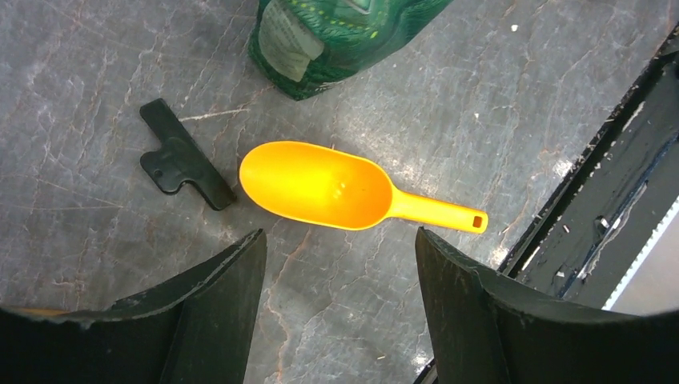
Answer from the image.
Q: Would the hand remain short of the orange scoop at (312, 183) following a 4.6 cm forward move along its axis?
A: yes
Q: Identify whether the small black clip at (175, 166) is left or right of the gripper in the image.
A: left
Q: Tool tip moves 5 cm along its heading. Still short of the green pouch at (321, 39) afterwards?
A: yes
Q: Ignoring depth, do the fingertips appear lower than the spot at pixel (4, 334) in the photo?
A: no
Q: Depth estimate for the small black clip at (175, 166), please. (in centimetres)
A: 27.3 cm
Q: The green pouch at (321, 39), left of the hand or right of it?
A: left
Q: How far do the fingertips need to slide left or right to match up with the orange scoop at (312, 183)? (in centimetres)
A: left: 2.5 cm
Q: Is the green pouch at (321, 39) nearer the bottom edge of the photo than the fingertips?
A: no
